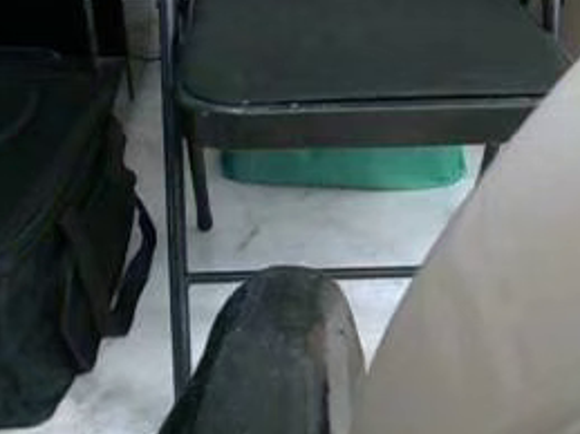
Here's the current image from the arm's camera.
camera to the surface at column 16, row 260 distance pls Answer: around 89.0 cm
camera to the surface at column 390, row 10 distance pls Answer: around 94.4 cm
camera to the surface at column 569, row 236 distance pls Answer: around 6.0 cm
